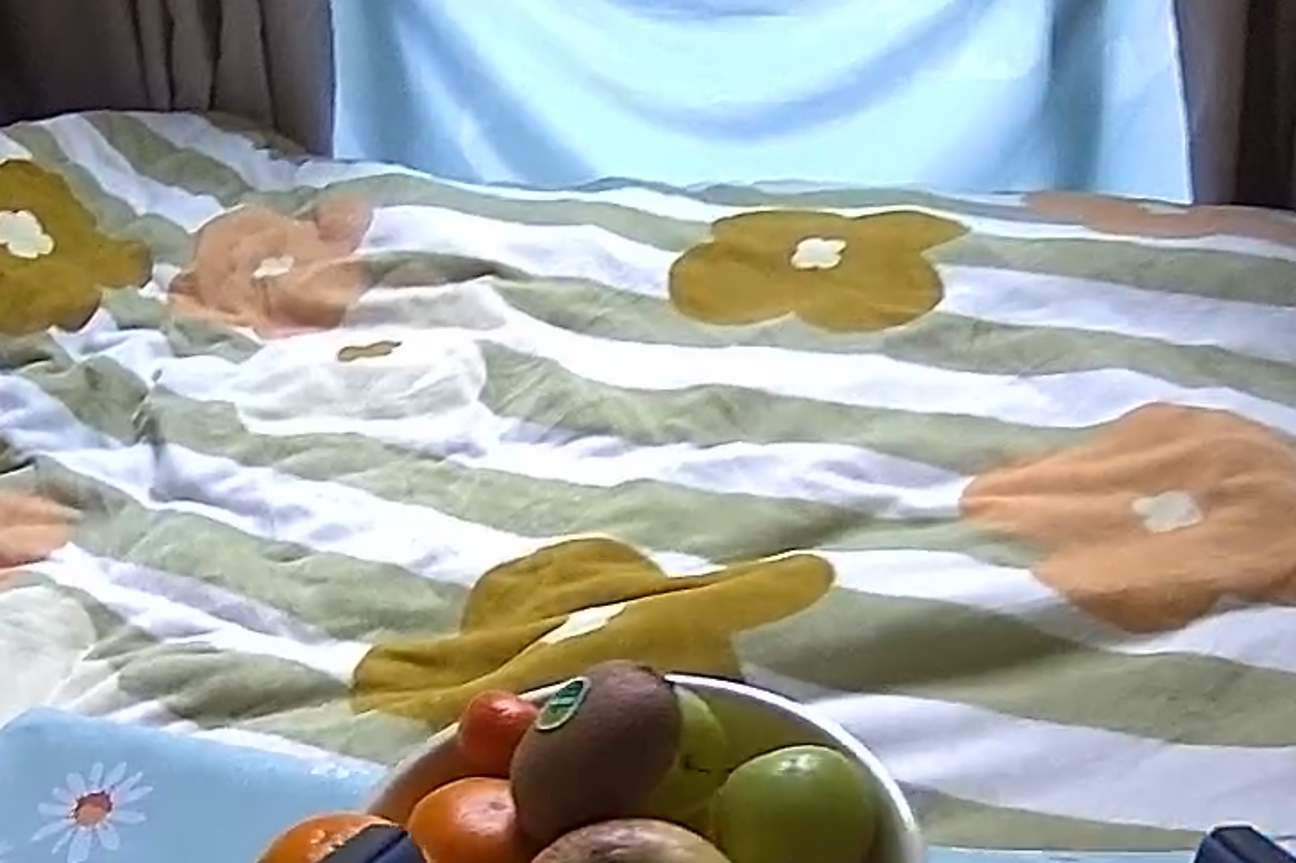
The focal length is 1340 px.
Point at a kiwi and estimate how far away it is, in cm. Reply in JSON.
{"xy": [601, 749], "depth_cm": 39.6}
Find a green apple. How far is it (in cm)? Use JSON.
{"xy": [789, 821], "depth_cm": 41.4}
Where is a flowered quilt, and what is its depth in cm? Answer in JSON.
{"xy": [1146, 522], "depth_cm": 89.9}
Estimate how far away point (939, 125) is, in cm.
160.4
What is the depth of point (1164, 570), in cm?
84.8
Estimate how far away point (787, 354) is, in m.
1.114
